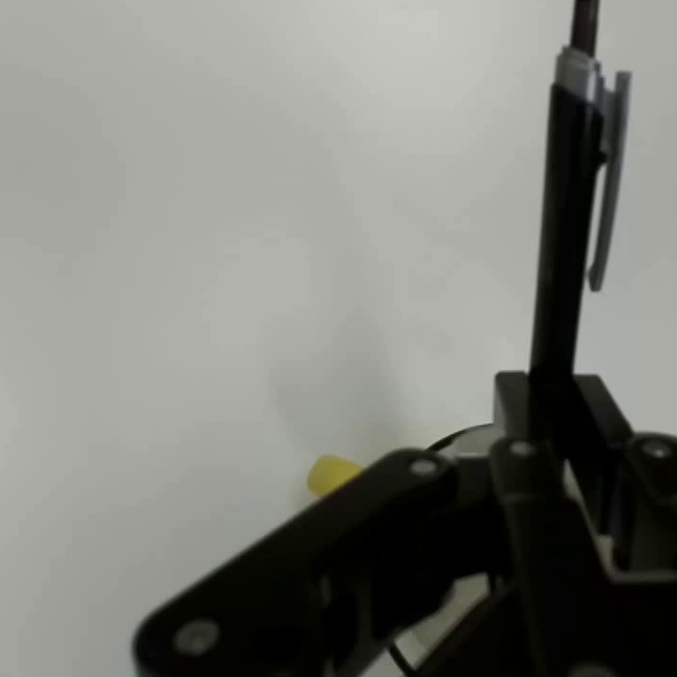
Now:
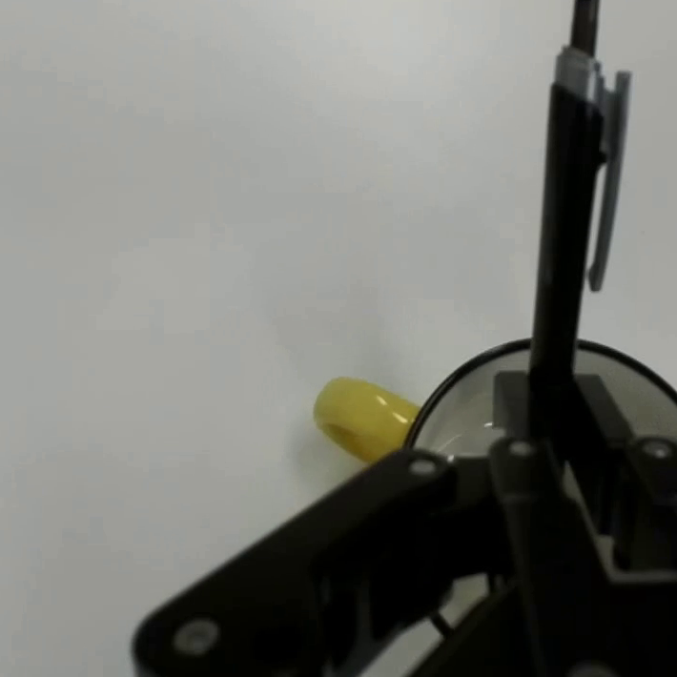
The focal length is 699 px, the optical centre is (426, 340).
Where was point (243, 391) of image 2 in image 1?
[256, 453]
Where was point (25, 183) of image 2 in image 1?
[64, 276]
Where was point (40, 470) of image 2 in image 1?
[89, 527]
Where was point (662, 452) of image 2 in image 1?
on the gripper
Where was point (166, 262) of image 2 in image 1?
[186, 342]
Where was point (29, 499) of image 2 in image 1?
[80, 552]
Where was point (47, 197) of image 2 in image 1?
[83, 288]
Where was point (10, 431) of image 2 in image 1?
[63, 494]
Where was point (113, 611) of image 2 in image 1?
hidden
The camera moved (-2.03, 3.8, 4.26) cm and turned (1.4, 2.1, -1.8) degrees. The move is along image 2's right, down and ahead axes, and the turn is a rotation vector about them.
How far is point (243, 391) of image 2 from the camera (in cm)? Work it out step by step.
In image 1: (256, 453)
Lens distortion: small
Without the rotation = (256, 453) rotated by (-1.4, -2.1, 1.8) degrees = (224, 466)
Shift in y = 466 - 391 = 75 px
Pixels from centre = 466 - 340 = 126 px
Depth = (focal length × move down - pixels from centre × move ahead) / shift = (699 × 3.8 - 126 × 4.26) / 75 = (2656.2 - 536.76) / 75 = 2119.44 / 75 = 28.3 cm
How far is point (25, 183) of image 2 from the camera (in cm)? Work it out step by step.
In image 1: (64, 276)
Lens distortion: small
Without the rotation = (64, 276) rotated by (-1.4, -2.1, 1.8) degrees = (34, 280)
Shift in y = 280 - 183 = 97 px
Pixels from centre = 280 - 340 = -60 px
Depth = (focal length × move down - pixels from centre × move ahead) / shift = (699 × 3.8 - (-60) × 4.26) / 97 = (2656.2 - (-255.6)) / 97 = 2911.8 / 97 = 30.0 cm
